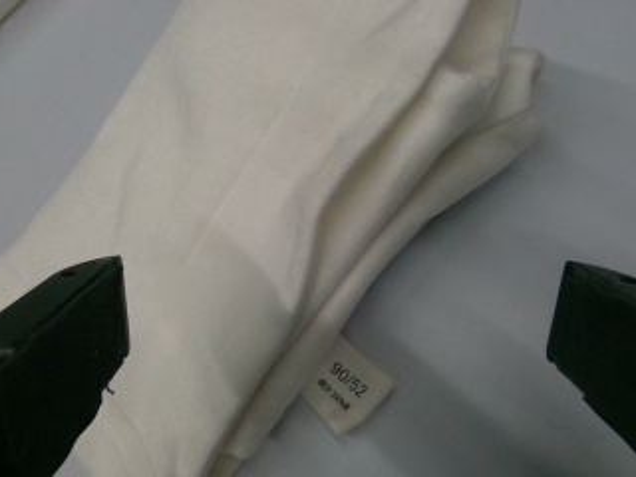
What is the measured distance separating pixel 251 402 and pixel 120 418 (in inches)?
1.73

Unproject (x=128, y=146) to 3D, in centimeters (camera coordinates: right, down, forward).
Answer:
(-7.1, -3.5, 15.7)

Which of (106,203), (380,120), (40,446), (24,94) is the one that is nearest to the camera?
(40,446)

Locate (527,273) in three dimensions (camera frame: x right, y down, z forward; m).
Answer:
(0.058, 0.010, 0.123)

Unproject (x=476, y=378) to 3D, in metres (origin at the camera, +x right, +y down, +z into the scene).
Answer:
(0.042, 0.037, 0.117)

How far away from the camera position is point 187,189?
0.444 ft

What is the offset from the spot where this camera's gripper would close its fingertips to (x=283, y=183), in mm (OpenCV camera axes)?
(-12, -23, 2)

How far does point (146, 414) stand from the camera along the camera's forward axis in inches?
4.67

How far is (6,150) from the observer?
23.1 centimetres

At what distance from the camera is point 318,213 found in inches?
4.15

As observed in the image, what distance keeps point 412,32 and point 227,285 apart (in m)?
0.078

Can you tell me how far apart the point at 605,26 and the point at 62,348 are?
0.178m

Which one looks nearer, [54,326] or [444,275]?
[54,326]

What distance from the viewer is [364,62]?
0.357ft

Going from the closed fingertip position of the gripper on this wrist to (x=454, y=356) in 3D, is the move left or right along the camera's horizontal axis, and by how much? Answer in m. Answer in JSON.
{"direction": "right", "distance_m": 0.035}

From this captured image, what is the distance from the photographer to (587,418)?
106 millimetres

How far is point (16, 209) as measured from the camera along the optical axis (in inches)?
8.16

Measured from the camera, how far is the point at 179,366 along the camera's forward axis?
11.8 cm

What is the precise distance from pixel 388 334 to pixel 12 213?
19.6 cm

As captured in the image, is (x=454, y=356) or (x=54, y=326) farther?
(x=454, y=356)

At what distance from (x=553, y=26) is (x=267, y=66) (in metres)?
0.101

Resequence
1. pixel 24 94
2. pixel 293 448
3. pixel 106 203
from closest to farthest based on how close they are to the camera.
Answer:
1. pixel 293 448
2. pixel 106 203
3. pixel 24 94

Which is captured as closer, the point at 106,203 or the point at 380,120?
the point at 380,120

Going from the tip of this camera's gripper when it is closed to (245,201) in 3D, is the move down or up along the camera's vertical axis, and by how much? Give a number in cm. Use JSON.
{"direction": "up", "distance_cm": 1.9}

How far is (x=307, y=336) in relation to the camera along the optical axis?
11.3 cm

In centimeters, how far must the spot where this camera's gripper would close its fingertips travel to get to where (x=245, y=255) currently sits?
2.3
